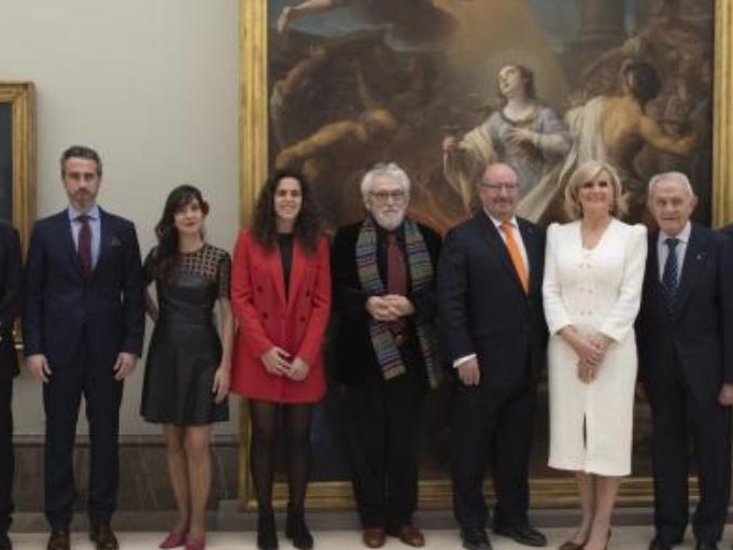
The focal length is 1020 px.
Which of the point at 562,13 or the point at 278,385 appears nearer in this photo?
the point at 278,385

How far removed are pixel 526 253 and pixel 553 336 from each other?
49cm

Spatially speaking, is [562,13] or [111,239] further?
[562,13]

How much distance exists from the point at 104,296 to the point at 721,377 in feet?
10.9

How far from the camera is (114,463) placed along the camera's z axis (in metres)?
5.47

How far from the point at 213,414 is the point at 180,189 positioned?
1226 millimetres

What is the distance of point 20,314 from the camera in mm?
5555

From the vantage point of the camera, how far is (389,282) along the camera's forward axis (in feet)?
18.4

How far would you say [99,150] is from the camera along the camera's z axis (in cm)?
626

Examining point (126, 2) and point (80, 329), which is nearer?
point (80, 329)

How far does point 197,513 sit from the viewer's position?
549 centimetres

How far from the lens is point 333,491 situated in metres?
6.26

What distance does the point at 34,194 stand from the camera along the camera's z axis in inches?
241

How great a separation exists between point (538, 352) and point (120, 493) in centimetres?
274

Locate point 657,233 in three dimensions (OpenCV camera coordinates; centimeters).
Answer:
(156, -23, 570)

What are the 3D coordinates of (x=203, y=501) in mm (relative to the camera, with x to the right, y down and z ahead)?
(-891, 1242, 5504)

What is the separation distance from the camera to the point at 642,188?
21.4ft

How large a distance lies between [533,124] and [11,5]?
3.32 meters

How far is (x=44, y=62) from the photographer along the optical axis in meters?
6.20

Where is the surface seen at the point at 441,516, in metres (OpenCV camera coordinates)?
(0.45, 1.45, 6.17)

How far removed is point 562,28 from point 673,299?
1.92 meters
